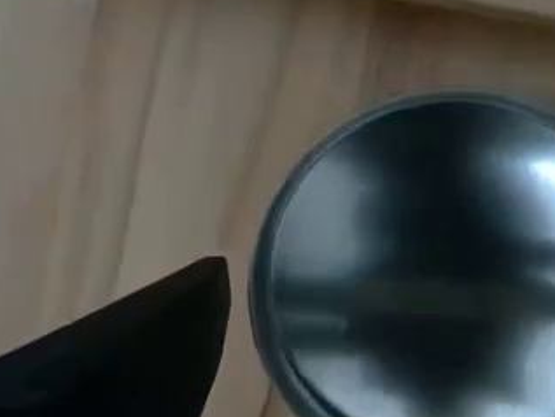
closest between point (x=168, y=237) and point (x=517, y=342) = point (x=517, y=342)
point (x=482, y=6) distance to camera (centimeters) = 14
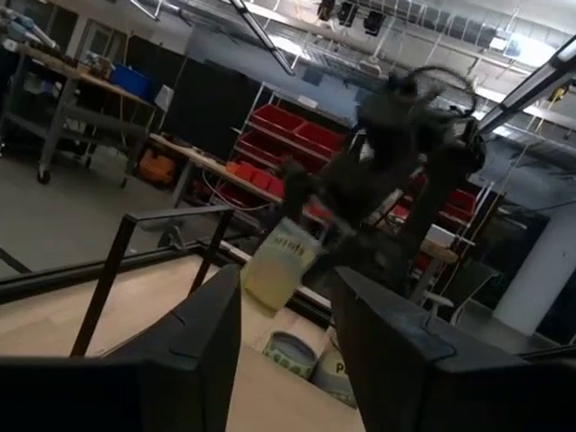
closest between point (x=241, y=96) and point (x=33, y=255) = point (x=33, y=255)
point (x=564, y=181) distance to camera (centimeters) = 440
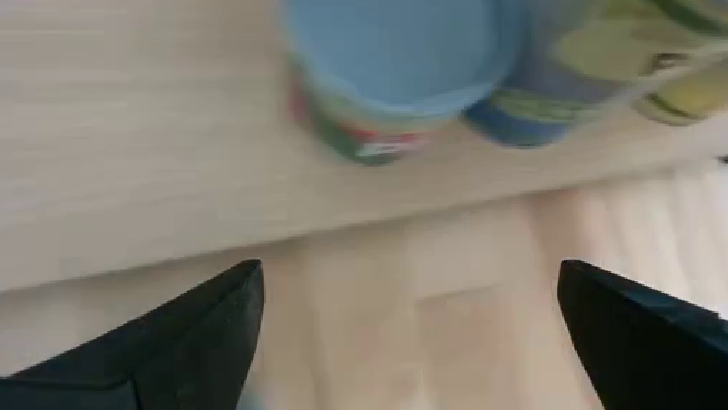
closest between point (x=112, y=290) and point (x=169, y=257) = point (x=169, y=257)
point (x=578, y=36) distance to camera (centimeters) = 11
